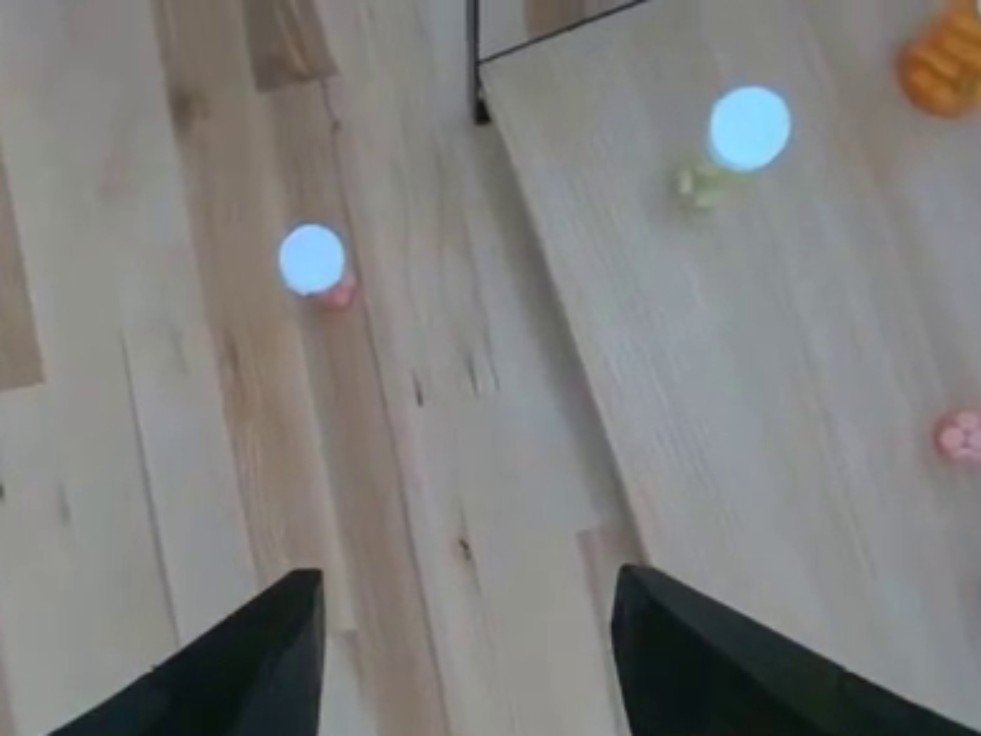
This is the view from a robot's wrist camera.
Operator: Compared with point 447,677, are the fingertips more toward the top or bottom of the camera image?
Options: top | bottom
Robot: top
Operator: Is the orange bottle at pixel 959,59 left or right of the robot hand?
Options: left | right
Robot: right
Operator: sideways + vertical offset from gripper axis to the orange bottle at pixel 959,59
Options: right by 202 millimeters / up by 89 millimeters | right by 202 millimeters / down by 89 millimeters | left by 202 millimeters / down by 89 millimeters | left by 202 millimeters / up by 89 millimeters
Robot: right by 202 millimeters / up by 89 millimeters
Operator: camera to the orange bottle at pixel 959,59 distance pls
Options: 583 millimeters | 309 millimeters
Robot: 309 millimeters
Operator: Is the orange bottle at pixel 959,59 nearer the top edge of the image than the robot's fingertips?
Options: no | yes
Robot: yes
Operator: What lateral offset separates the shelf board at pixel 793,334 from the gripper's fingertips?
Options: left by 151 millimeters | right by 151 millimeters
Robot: right by 151 millimeters
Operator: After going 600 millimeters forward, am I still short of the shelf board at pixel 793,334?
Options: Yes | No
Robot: No
